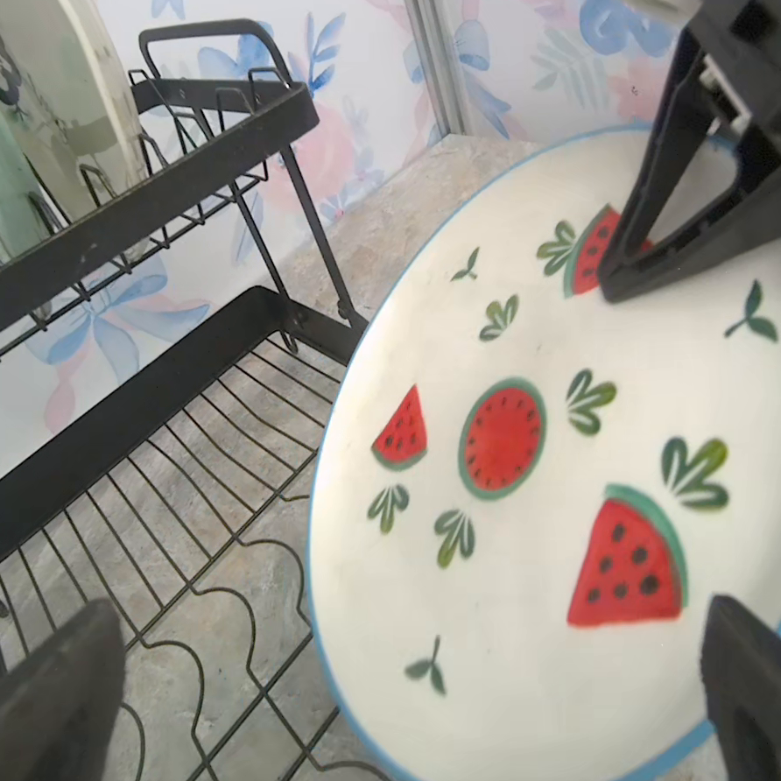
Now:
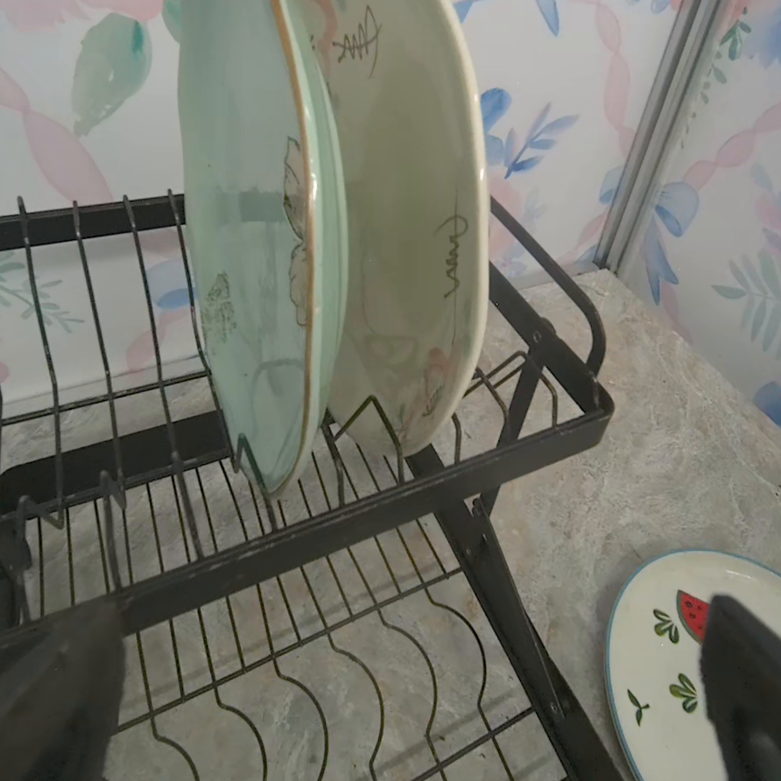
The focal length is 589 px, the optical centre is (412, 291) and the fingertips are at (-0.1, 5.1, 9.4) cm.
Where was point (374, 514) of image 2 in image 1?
[103, 223]
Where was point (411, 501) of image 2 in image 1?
[127, 205]
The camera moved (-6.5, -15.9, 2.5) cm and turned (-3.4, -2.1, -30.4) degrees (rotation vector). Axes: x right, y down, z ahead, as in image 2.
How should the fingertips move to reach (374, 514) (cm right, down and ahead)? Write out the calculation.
In image 1: (103, 223)
Lens distortion: small
With the camera's turn undone = (103, 223) rotated by (3.4, 2.1, 30.4) degrees = (210, 48)
Disparity in y = 48 - 514 = -466 px
Pixels from centre = 48 - 291 = -243 px
Depth = (focal length × move down - pixels from centre × move ahead) / disparity = (589 × (-15.9) - (-243) × 2.5) / (-466) = (-9365.1 - (-607.5)) / (-466) = -8757.6 / (-466) = 18.8 cm
Right of the camera ≈ -1.2 cm
Down from the camera ≈ 6.7 cm
Offset = (right, down, depth) - fingertips = (-1.2, 6.7, 18.8) - (-0.1, 5.1, 9.4) = (-1.1, 1.6, 9.4) cm
Would the fingertips close on that exact spot? no
